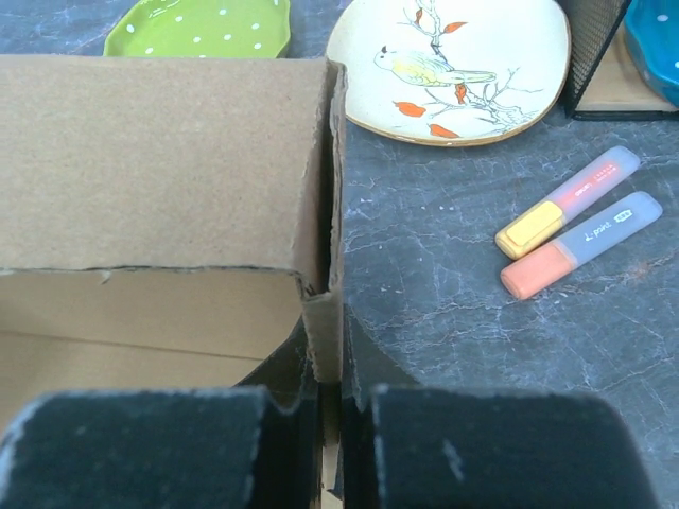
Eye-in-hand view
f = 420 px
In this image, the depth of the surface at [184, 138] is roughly 9 centimetres.
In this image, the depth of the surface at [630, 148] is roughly 30 centimetres.
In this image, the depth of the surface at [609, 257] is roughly 28 centimetres.
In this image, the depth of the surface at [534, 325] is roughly 27 centimetres.
